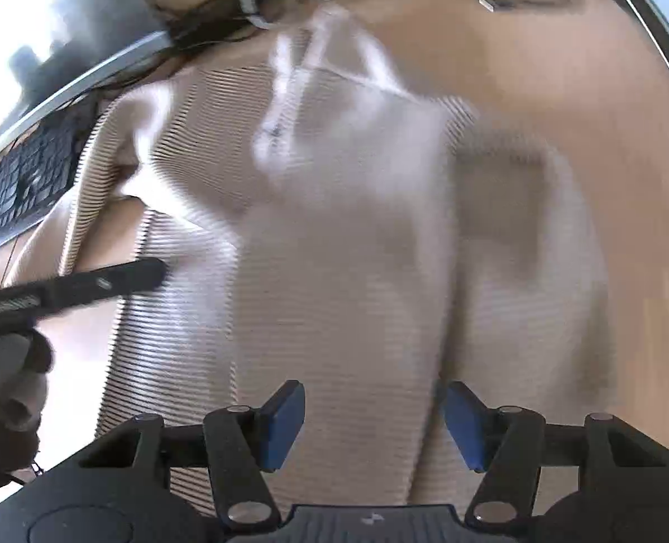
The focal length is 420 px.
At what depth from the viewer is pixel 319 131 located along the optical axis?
25.7 centimetres

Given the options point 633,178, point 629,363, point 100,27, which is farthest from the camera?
point 100,27

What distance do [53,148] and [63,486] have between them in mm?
502

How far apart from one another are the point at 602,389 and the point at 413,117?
0.180m

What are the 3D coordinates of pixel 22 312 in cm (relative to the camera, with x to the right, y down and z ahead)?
(-16.1, 1.8, 16.7)

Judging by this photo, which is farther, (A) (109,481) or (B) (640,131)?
(B) (640,131)

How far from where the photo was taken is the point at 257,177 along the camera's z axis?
0.273 m

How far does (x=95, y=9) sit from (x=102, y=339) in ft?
0.914

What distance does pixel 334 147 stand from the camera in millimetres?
248

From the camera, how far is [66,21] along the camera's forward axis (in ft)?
0.862

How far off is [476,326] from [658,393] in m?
0.101

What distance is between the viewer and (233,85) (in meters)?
0.323

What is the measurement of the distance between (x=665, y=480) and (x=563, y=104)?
25.7 cm

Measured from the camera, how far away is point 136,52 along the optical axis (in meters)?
0.295

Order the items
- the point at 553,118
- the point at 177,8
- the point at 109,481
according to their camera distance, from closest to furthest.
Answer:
the point at 109,481, the point at 553,118, the point at 177,8

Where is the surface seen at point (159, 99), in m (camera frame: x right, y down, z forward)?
(-0.156, -0.152, 0.321)

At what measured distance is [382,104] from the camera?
24.4 centimetres

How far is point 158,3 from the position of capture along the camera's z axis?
0.435 meters

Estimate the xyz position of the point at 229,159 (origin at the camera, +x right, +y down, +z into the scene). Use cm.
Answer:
(-7.9, -8.3, 29.5)

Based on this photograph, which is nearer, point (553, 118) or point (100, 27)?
point (553, 118)

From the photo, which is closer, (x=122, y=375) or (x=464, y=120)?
(x=464, y=120)

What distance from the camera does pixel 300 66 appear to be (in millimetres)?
284

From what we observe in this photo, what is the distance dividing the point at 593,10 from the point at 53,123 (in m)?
0.605
